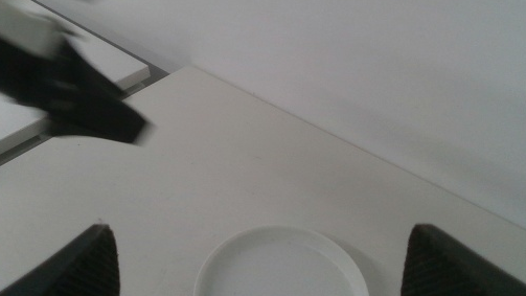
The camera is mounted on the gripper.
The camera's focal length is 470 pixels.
gripper-frame offset to the bowl @ (280, 280) - Right by 42 millimeters, then down by 273 millimeters, then forward by 348 millimeters.
